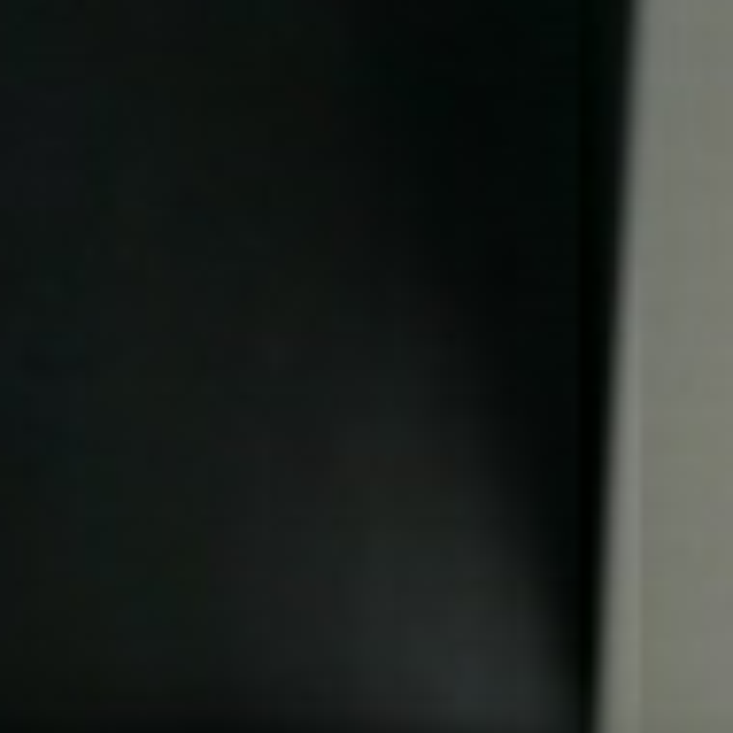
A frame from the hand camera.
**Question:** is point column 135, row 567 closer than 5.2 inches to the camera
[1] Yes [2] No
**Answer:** 2

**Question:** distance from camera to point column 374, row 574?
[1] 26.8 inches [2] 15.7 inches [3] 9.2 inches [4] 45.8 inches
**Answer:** 3

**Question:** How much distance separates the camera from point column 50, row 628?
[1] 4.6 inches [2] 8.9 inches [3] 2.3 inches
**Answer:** 2

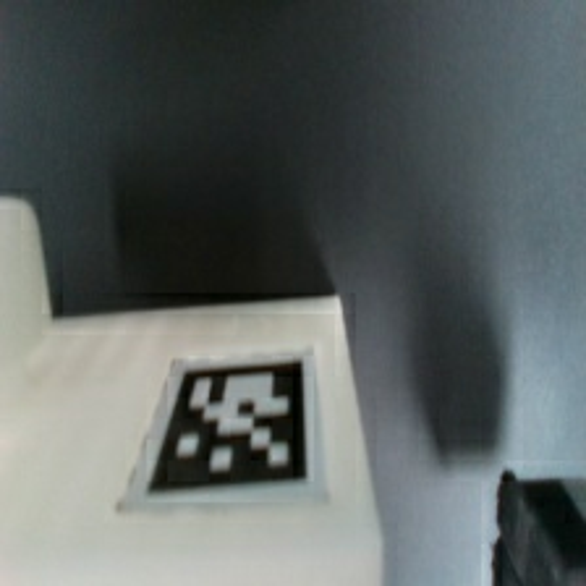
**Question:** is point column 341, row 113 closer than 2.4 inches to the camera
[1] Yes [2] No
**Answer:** 2

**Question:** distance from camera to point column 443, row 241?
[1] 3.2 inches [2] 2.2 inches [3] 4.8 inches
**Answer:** 1

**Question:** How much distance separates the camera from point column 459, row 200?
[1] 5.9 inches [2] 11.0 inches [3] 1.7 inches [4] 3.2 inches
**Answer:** 4

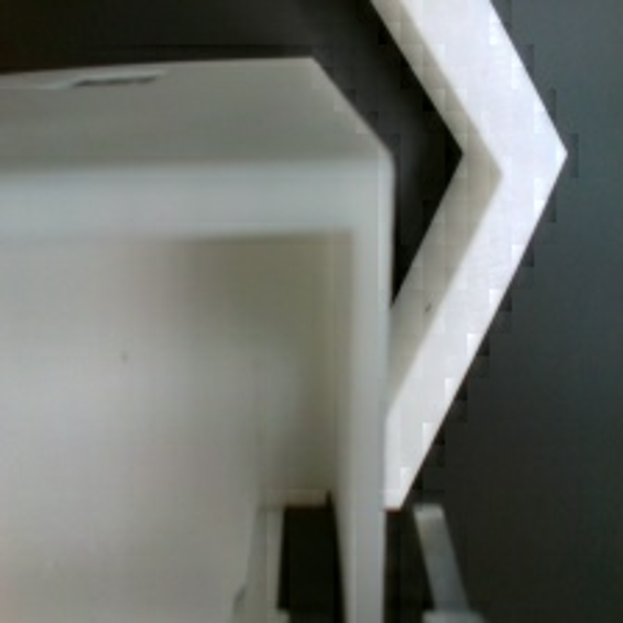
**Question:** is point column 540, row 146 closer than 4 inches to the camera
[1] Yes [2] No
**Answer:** 2

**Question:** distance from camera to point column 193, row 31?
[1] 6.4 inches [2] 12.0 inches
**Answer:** 1

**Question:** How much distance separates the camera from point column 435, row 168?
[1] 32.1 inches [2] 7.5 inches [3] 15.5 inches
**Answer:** 2

